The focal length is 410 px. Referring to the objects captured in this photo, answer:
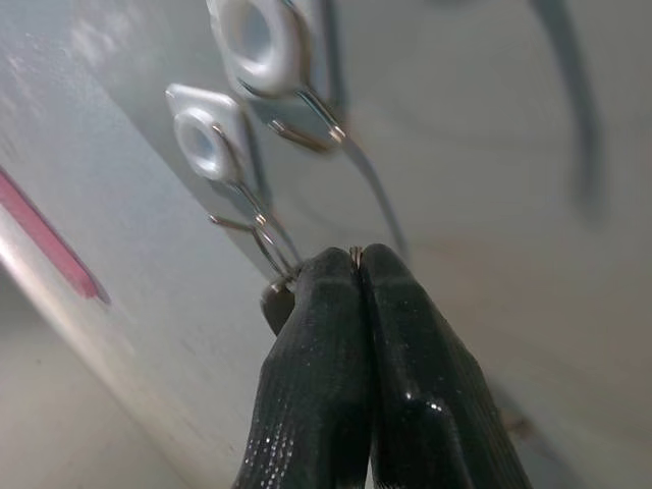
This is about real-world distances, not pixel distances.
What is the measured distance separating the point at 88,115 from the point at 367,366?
0.850 feet

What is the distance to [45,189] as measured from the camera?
41.0cm

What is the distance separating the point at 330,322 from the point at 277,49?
0.082m

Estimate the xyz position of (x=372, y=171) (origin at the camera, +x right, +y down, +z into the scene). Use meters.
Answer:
(0.015, -0.021, 0.127)

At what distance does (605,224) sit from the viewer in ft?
0.300

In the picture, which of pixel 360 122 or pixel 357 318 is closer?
pixel 357 318

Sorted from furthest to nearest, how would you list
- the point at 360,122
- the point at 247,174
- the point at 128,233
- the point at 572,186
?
the point at 128,233 > the point at 247,174 > the point at 360,122 > the point at 572,186

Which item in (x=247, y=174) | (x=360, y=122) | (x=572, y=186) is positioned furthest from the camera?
(x=247, y=174)

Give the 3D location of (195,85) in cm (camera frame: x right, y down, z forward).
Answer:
(-5.2, -6.2, 16.7)

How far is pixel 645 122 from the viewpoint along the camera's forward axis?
7.7 cm

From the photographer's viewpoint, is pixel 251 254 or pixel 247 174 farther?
pixel 251 254

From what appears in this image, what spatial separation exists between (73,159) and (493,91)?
1.036 ft

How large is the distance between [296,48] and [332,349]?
85 millimetres

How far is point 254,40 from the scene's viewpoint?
11.9 cm

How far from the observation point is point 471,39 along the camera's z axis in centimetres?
8.8

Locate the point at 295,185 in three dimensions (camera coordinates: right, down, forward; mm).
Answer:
(-11, -21, 158)

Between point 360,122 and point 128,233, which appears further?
point 128,233

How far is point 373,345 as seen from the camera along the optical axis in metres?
0.068

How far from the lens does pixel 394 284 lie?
0.075 m

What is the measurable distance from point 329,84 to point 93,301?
58.3 cm

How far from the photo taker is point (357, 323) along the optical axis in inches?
2.69

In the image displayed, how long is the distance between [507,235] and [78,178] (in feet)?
1.084

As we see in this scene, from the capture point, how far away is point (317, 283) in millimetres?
76
